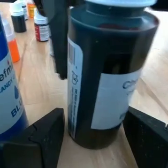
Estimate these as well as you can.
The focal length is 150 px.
* **horizontal and vertical TCP correction for the dark bottle seen at (108,70):** Right: 0 centimeters, up: 4 centimeters.
